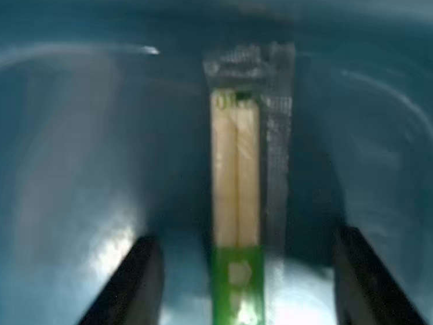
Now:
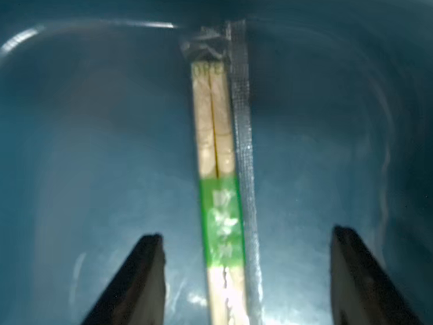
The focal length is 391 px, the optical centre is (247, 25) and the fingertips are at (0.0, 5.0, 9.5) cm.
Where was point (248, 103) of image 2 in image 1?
[287, 149]
